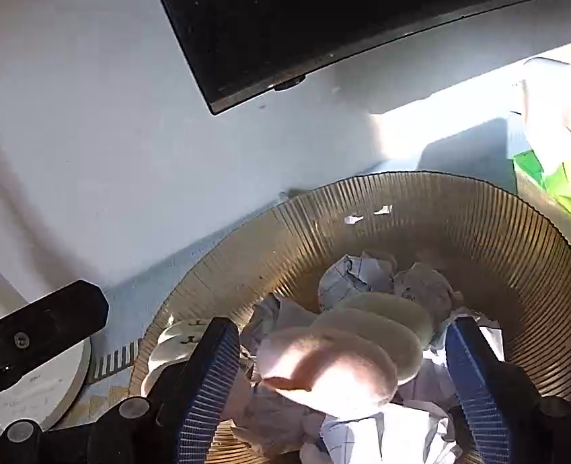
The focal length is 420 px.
<question>Tell me how far into the scene the ribbed bowl @ (537, 274) sits, measured from the camera.</question>
<answer>Roughly 7.8 in.</answer>
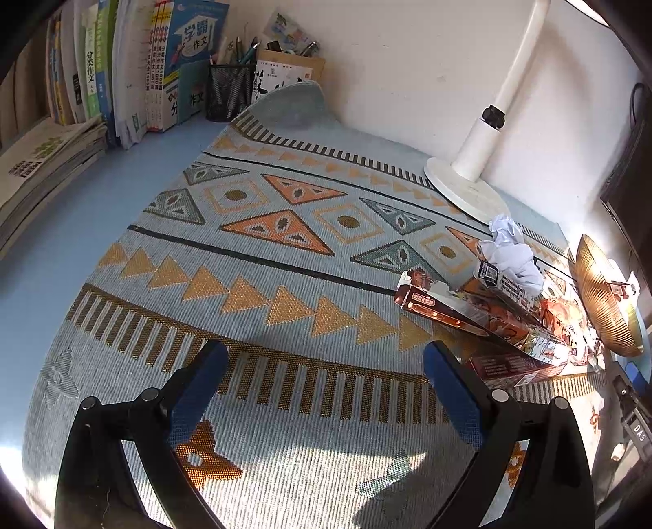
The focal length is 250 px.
<question>Tell me how far into the scene the pen cup @ (228, 91) sits, measured from the camera.</question>
<answer>Roughly 11.3 in.</answer>
